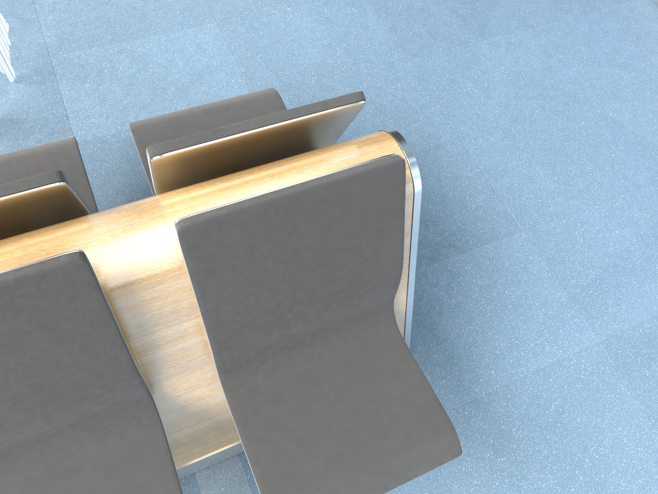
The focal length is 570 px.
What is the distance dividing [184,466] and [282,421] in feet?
1.43

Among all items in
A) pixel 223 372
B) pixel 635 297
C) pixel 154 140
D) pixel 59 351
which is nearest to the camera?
pixel 59 351

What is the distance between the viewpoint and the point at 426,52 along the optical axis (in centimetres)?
267

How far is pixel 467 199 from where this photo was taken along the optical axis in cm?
227

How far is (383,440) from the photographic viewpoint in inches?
54.3

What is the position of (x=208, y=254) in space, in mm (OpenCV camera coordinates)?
(-237, 15, 1119)

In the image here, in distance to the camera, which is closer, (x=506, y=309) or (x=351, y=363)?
(x=351, y=363)

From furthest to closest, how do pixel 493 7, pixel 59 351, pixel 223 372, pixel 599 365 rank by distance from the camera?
pixel 493 7 > pixel 599 365 > pixel 223 372 > pixel 59 351

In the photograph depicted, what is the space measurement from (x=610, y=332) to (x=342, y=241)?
1300 millimetres

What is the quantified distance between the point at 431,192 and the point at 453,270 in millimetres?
352

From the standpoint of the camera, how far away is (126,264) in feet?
3.77

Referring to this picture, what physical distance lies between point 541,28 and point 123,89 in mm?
2015

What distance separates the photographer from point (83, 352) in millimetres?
1129

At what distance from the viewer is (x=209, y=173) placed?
1.41m

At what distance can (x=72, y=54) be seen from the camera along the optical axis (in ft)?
8.02

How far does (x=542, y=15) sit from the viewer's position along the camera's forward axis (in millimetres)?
2890

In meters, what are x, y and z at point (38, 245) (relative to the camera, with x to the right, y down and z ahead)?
(-0.57, 0.00, 1.13)

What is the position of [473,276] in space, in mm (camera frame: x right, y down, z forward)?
(531, 110, 2099)

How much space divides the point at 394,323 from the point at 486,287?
2.18ft

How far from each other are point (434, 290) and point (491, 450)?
1.86 ft

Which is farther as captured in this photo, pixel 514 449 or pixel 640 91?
pixel 640 91

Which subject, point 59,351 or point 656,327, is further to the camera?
point 656,327

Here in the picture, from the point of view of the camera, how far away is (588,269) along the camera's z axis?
85.3 inches
